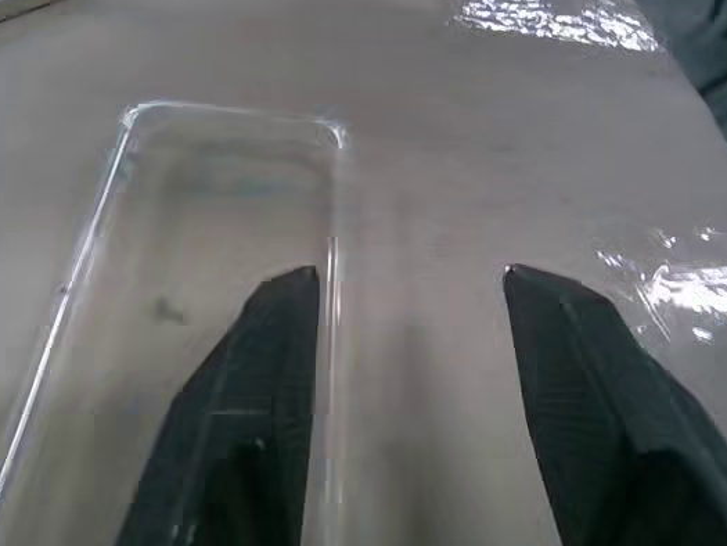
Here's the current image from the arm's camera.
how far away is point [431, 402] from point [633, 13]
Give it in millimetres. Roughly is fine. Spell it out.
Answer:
two hundred nine millimetres
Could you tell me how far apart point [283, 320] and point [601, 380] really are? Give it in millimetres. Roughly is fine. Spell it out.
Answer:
forty-five millimetres
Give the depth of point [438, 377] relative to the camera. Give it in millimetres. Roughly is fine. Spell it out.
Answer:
one hundred thirteen millimetres
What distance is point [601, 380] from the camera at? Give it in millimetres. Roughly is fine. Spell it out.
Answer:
sixty-six millimetres
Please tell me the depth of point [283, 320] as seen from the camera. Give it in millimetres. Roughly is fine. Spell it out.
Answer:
eighty-five millimetres
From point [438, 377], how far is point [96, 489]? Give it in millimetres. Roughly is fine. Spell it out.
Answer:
sixty-six millimetres
